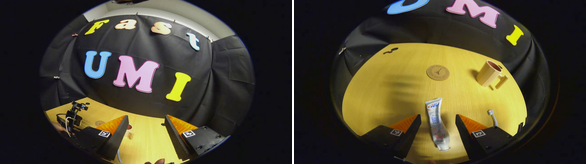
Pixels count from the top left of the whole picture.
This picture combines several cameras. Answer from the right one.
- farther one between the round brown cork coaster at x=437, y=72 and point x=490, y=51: Point x=490, y=51
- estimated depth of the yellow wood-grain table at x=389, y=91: 20 cm
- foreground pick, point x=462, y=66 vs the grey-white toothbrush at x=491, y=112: The grey-white toothbrush at x=491, y=112
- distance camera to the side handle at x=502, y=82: 23 cm
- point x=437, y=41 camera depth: 44 cm
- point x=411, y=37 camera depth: 39 cm
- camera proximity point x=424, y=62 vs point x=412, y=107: Point x=412, y=107
